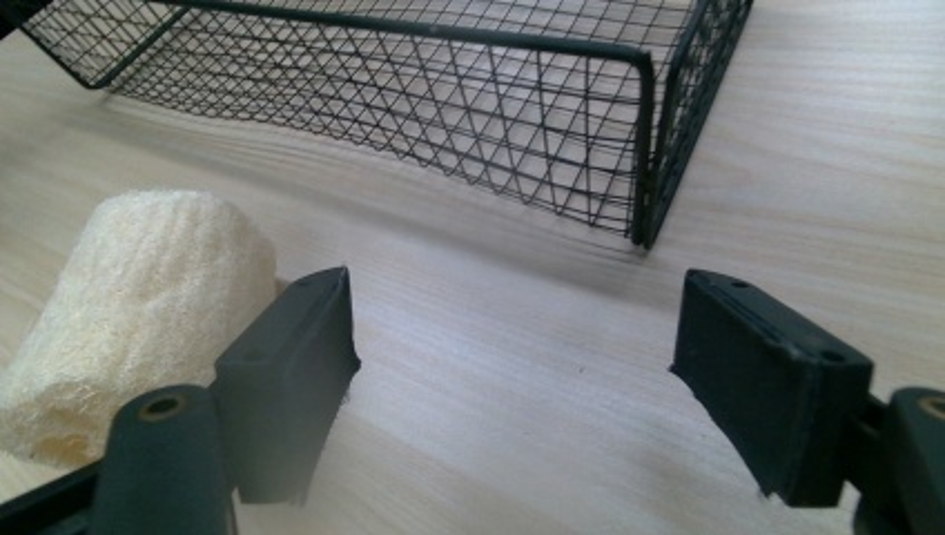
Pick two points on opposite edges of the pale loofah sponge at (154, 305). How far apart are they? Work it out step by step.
Actual size ≈ 8.4 cm
Edges: (65, 464), (215, 198)
Apparent size = √((215 - 65)² + (464 - 198)²) = 305 px
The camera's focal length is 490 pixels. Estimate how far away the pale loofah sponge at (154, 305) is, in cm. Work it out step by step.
Depth = focal length × actual size / apparent size = 490 × 8.4 / 305 = 13.5 cm
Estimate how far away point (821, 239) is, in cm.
15.5
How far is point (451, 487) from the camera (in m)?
0.142
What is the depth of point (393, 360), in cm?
16.9
